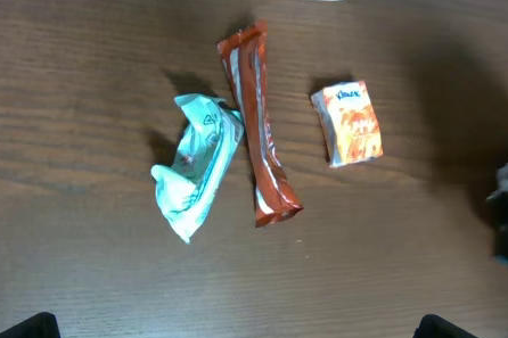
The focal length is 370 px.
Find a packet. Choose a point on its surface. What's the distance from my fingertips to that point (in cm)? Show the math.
Where the fingertips would meet: at (230, 335), depth ≈ 9.5 cm
Packet: at (243, 49), depth ≈ 31.5 cm
Ahead = object depth − fingertip depth = 31.5 − 9.5 = 22.0 cm
Right of the fingertips ≈ 0.8 cm
Down from the fingertips ≈ -16.6 cm
Distance = √(ahead² + right² + down²) = √(22.0² + 0.8² + (-16.6)²) = 27.6 cm
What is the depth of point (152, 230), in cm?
32.2
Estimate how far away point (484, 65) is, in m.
0.424
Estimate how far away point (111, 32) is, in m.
0.315
